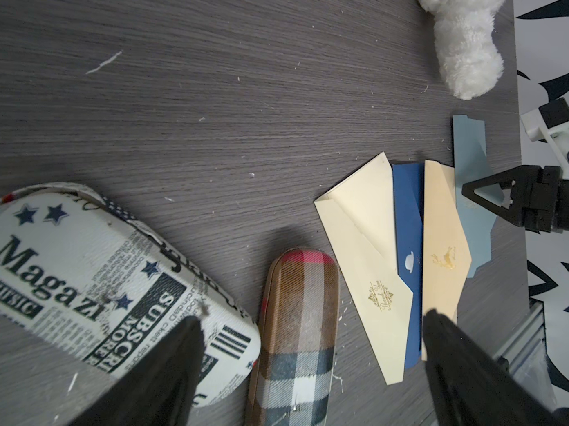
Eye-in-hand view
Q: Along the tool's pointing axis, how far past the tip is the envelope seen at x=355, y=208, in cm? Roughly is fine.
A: 17 centimeters
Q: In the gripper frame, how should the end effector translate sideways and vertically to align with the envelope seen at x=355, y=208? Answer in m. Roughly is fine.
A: Right: 0.05 meters, down: 0.06 meters
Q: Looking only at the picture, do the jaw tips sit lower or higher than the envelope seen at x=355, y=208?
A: Lower
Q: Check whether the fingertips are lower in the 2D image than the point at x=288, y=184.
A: Yes
